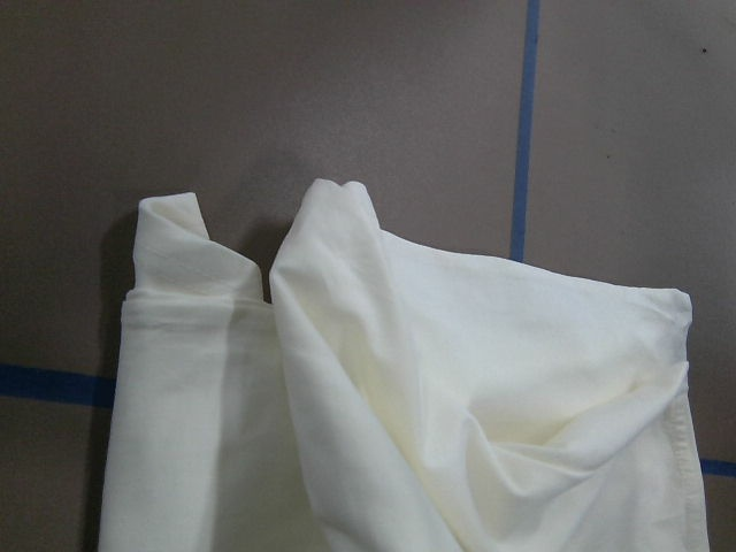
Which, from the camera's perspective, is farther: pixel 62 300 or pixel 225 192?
pixel 225 192

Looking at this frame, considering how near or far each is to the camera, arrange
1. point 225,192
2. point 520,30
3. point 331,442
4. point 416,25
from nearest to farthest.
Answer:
point 331,442 < point 225,192 < point 416,25 < point 520,30

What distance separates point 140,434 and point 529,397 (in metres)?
0.176

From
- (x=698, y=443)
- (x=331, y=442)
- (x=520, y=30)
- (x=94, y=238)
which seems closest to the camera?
(x=331, y=442)

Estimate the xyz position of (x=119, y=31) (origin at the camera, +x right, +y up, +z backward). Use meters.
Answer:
(-0.096, 0.095, -0.205)

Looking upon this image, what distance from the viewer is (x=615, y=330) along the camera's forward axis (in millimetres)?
314

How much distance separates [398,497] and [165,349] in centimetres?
9.3

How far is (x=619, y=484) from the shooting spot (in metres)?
0.298

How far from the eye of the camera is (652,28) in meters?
0.397

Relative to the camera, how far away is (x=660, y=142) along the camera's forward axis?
14.95 inches

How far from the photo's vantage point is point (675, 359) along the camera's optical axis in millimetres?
334

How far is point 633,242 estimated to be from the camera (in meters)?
0.346

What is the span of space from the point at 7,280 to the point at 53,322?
2.0 cm

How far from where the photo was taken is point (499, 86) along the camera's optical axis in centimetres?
30.6

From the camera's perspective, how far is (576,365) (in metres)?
0.283

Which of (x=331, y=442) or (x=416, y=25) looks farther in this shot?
(x=416, y=25)

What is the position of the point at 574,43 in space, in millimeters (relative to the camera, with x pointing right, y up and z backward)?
(134, 154, -347)

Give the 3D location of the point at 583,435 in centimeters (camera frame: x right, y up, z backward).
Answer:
(9.8, -7.1, -24.4)

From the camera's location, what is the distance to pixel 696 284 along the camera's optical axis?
0.375 meters

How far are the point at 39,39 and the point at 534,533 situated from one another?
28.5 cm

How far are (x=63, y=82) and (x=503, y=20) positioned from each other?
0.241 metres

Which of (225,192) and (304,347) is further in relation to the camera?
(225,192)

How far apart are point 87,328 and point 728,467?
40.0 centimetres
